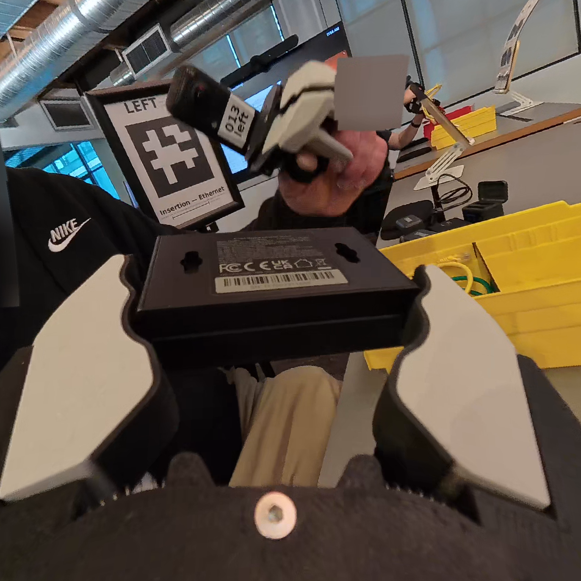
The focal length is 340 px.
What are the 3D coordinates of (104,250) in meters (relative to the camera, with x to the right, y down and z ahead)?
(-0.212, -0.046, 0.374)

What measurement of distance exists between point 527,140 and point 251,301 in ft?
5.560

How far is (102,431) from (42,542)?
0.017m

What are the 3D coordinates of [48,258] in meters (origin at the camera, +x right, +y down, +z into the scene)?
(-0.250, -0.034, 0.336)

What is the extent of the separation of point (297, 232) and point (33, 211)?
13.48 inches

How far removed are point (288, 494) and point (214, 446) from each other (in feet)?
1.212

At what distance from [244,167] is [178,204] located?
346.0 centimetres

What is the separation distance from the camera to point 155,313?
0.096 metres

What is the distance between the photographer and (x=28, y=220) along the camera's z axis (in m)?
0.337

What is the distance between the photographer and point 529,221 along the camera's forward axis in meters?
0.475

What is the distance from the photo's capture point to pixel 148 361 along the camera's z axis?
0.077 meters

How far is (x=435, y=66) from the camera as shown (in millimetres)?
4221

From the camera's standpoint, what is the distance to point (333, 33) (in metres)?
3.092

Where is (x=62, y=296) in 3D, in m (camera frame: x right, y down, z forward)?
(-0.235, 0.006, 0.335)

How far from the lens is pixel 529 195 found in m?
0.842

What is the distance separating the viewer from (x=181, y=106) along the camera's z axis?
0.282m

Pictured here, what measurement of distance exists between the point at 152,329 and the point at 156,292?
0.038ft

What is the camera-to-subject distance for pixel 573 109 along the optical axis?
1404 millimetres
